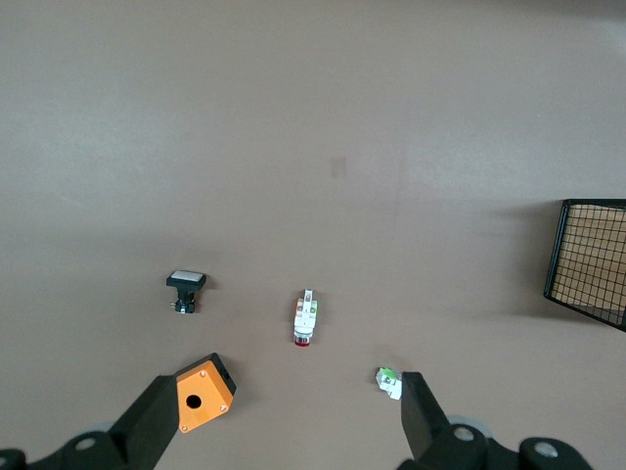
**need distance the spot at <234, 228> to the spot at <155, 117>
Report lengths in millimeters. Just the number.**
199

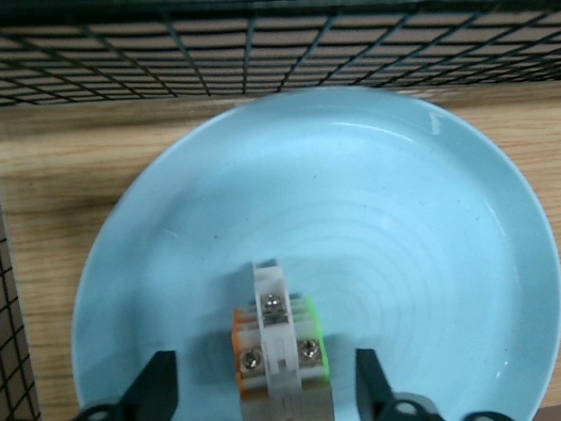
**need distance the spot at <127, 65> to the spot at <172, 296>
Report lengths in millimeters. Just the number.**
89

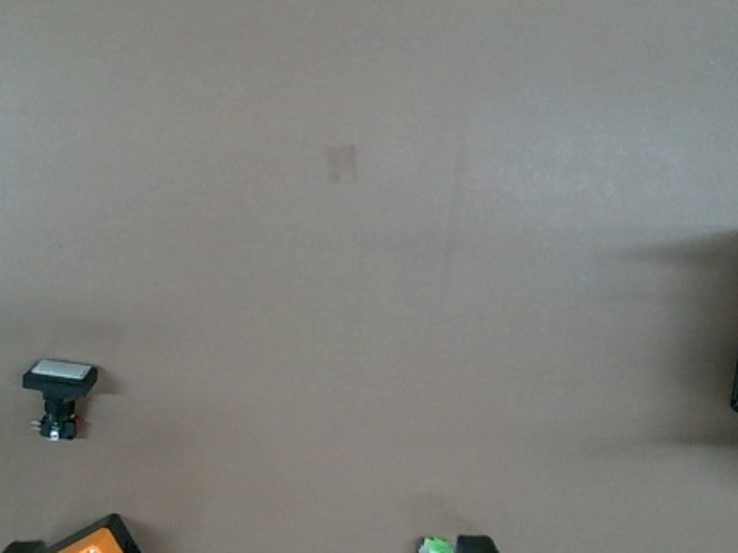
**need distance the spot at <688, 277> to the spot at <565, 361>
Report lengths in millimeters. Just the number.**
123

